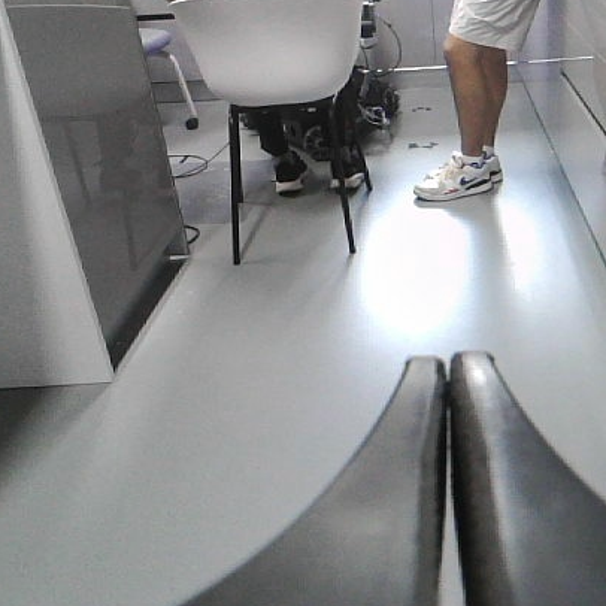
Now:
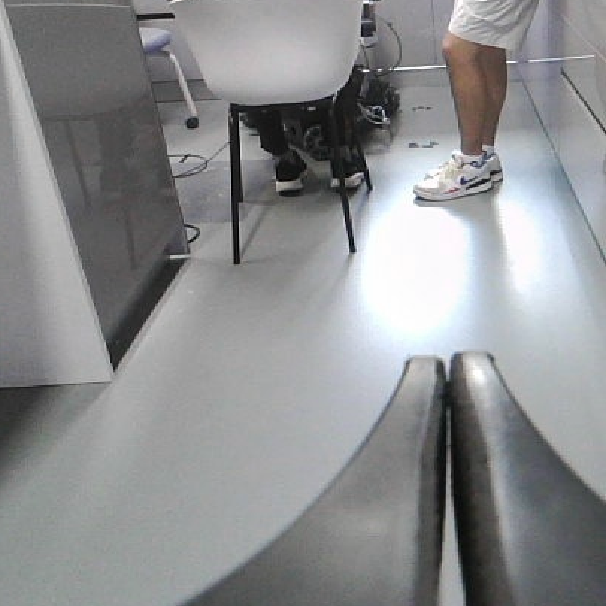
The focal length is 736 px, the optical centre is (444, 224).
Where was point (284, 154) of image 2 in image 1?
[284, 155]
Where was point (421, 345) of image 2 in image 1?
[421, 345]
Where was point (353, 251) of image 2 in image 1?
[352, 252]
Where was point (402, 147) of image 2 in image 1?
[402, 147]
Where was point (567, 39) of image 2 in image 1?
[567, 40]
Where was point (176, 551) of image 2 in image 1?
[177, 551]
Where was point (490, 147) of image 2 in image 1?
[490, 147]
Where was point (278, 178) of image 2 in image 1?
[278, 179]
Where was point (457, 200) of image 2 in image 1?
[457, 201]
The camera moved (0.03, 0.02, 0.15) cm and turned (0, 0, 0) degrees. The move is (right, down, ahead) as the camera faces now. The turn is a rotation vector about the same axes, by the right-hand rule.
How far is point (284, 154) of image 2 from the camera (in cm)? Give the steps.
Same point in image 1: (284, 155)
Lens distortion: small
With the camera's turn undone = (284, 155) rotated by (0, 0, 0) degrees = (284, 155)
Shift in y = 155 - 154 = 1 px, too small to triangulate
Depth ~ 275.0 cm
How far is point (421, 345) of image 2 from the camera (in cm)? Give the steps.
Same point in image 1: (421, 345)
Lens distortion: small
With the camera's turn undone = (421, 345) rotated by (0, 0, 0) degrees = (421, 345)
Shift in x = 421 - 421 = 0 px, too small to triangulate
Depth ~ 176.7 cm
